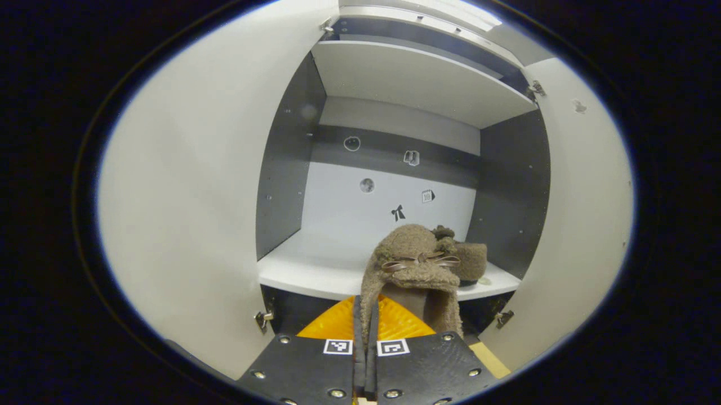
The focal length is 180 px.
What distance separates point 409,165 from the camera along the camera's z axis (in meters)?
0.46

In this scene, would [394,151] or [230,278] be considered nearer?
[230,278]

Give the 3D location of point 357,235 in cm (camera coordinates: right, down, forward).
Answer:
(-1.5, 9.3, 47.6)

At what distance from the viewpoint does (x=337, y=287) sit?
24.3cm

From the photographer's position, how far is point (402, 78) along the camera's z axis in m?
0.29

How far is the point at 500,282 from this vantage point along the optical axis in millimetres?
281

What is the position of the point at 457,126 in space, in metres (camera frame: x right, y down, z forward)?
(0.288, -0.273, 0.441)

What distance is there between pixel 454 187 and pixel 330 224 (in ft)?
1.21

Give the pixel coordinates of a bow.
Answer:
[414, 261]

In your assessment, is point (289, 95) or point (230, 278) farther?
point (289, 95)

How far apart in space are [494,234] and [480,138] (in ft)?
1.13

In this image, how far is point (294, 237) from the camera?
1.362ft

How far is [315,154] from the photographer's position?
459 millimetres

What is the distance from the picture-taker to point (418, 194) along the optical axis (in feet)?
1.53

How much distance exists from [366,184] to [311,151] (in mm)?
184

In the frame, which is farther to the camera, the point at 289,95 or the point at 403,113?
the point at 403,113

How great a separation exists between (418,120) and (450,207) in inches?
11.68

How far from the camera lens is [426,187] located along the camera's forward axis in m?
0.47
